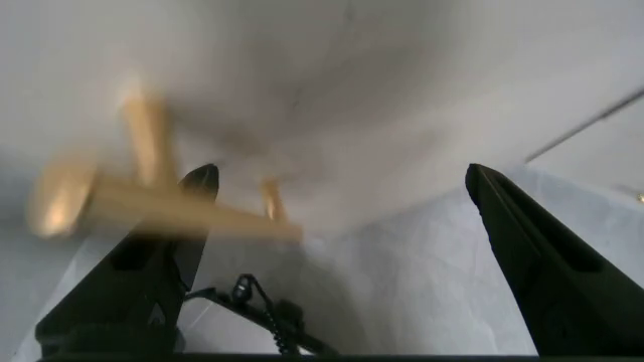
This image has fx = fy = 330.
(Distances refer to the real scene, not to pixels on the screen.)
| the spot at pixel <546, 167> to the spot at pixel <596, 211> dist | 193 mm |
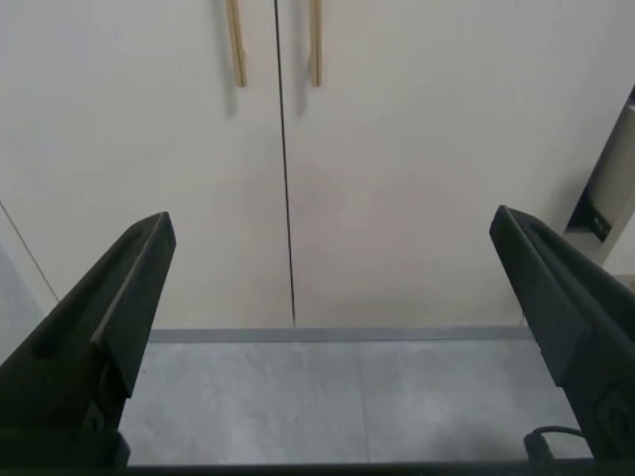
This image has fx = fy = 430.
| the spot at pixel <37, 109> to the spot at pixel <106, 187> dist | 115 mm |
